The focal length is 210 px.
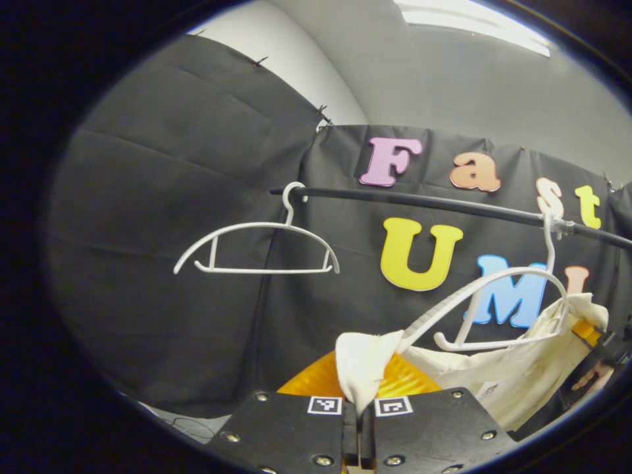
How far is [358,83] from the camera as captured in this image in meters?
1.566

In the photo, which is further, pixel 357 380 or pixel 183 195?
pixel 183 195

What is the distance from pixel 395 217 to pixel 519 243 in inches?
19.20

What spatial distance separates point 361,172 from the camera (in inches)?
33.74

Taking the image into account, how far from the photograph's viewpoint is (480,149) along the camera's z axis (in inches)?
24.20

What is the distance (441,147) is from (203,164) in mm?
948

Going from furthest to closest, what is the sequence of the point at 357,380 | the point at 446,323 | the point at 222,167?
the point at 222,167 > the point at 446,323 > the point at 357,380

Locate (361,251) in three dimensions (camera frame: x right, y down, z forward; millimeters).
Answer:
(163, 61, 740)

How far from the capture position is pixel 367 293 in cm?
70.5

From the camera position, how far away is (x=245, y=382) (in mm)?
839

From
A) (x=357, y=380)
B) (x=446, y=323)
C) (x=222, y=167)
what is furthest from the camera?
(x=222, y=167)

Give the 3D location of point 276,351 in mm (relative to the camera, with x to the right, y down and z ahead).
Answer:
(-211, 600, 844)

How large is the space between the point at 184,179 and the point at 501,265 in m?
1.134

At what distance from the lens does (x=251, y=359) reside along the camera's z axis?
0.871 m

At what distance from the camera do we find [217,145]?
2.225 ft

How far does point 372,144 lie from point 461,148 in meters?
0.404

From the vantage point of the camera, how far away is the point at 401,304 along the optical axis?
2.109 feet

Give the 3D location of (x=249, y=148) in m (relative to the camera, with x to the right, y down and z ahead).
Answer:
(-0.301, -0.425, 0.807)

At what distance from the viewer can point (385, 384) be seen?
0.268ft

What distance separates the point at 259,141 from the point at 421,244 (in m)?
0.831

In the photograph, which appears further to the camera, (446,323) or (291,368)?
(291,368)

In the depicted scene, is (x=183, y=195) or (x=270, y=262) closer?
(x=183, y=195)

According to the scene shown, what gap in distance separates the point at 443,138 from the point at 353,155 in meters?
0.420
